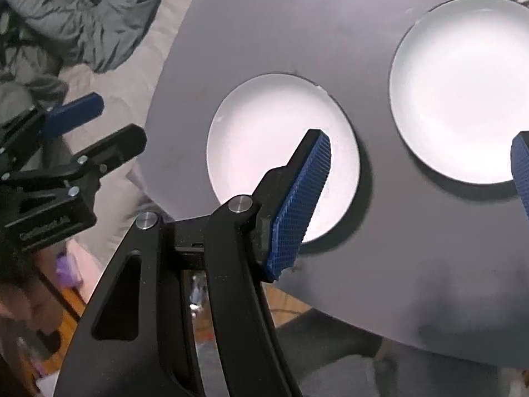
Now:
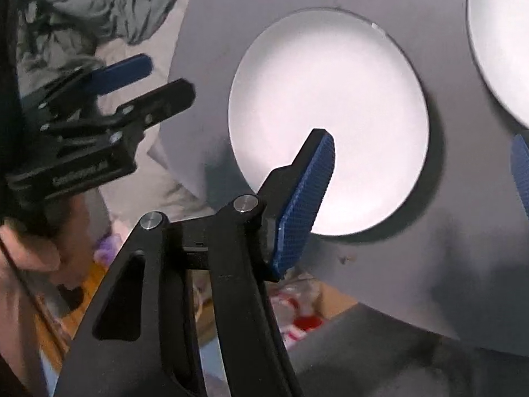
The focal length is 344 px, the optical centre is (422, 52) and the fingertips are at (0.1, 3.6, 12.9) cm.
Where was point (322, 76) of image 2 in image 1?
[280, 123]
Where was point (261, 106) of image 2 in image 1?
[233, 141]
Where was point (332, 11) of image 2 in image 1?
[289, 75]
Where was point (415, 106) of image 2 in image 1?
[350, 150]
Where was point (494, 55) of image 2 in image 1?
[409, 116]
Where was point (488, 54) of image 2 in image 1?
[403, 116]
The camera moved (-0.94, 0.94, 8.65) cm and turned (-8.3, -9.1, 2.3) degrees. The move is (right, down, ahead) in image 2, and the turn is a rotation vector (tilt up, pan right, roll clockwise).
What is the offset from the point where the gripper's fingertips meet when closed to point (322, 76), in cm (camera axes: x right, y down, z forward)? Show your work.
Match in image 1: (280, 123)
Lens distortion: too large to triangulate
Estimated depth ≈ 26.1 cm
Right of the camera ≈ -7.9 cm
Down from the camera ≈ 1.9 cm
From the fingertips = (right, down, depth) − fingertips = (-7.9, 1.9, 26.1) − (0.1, 3.6, 12.9) = (-8.0, -1.7, 13.2) cm
Would the fingertips close on that exact spot? no
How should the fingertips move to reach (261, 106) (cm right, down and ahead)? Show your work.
Match in image 1: (233, 141)
Lens distortion: too large to triangulate
Estimated depth ≈ 26.3 cm
Right of the camera ≈ -13.5 cm
Down from the camera ≈ 4.5 cm
From the fingertips = (right, down, depth) − fingertips = (-13.5, 4.5, 26.3) − (0.1, 3.6, 12.9) = (-13.6, 0.9, 13.4) cm
Would the fingertips close on that exact spot? no
